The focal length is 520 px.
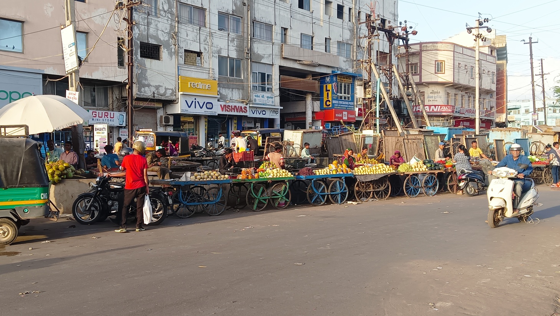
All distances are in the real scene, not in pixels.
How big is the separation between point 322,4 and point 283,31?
5842 millimetres

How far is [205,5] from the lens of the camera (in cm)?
3617

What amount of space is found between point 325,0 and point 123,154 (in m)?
34.0

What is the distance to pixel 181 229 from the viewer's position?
11.2 m

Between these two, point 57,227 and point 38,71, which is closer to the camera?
point 57,227

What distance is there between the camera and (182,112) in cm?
3377

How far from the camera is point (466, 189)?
1956cm

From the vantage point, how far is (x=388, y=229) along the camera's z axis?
11.2 metres

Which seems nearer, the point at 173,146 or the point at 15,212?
the point at 15,212

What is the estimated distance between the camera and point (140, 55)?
31531 millimetres

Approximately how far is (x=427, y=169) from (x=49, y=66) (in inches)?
774

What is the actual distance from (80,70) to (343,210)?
1948cm

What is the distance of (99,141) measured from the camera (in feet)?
59.7

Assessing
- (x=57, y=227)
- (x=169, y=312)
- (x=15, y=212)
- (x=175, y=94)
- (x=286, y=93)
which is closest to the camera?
(x=169, y=312)

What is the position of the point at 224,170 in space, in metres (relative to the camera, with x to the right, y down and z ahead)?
(-1.73, 0.38, 16.16)

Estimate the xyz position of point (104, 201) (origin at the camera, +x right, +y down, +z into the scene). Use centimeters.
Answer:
(-406, 99, 1187)

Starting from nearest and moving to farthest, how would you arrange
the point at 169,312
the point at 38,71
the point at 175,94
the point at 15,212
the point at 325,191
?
the point at 169,312
the point at 15,212
the point at 325,191
the point at 38,71
the point at 175,94

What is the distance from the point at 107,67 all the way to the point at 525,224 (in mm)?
24477

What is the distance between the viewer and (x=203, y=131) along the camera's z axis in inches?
1420

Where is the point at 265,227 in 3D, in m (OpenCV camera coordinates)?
(-0.34, 1.53, 11.58)

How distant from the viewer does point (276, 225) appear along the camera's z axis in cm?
1177

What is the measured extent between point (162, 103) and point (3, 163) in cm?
2503

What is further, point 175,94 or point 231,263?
point 175,94
